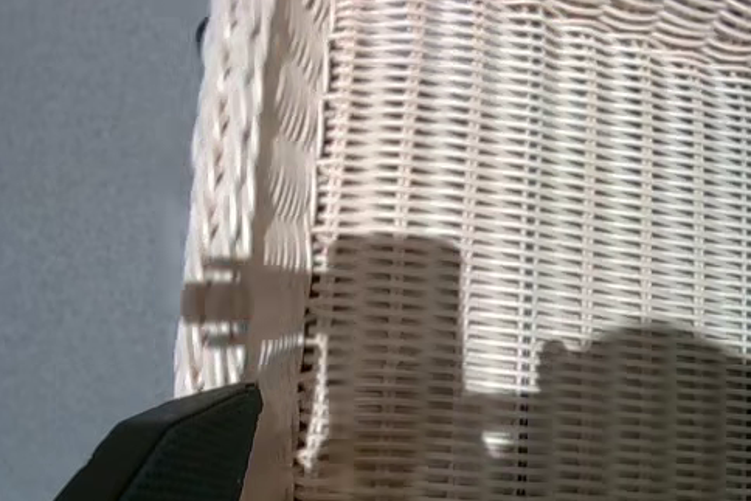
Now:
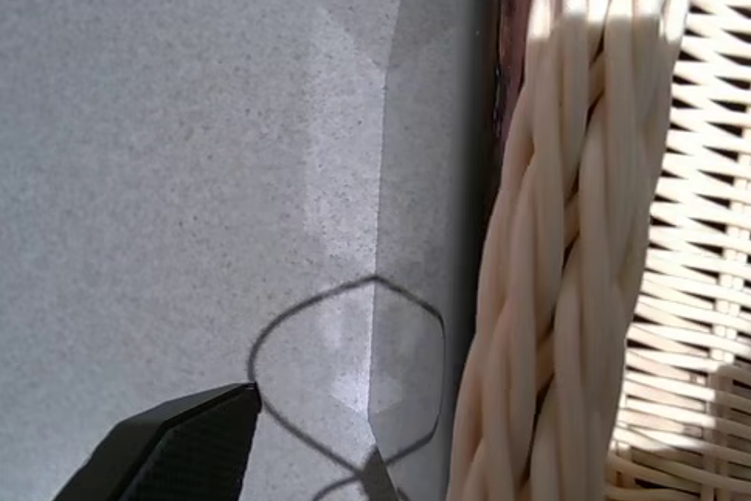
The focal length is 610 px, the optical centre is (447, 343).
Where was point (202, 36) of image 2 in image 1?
[61, 235]
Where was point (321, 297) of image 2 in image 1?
hidden
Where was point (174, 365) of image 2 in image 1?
out of view
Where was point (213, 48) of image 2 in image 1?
[72, 245]
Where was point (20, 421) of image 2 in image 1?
out of view
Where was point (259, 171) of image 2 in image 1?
[128, 345]
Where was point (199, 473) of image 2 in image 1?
on the gripper
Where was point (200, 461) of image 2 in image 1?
on the gripper
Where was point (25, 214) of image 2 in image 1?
out of view
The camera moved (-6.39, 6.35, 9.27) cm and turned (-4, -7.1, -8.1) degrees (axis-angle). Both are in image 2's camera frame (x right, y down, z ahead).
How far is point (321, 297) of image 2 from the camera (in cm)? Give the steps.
In image 1: hidden, so can't triangulate
Estimated depth ≈ 47.6 cm
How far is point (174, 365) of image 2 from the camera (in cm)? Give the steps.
In image 1: out of view, so can't triangulate
Estimated depth ≈ 47.7 cm
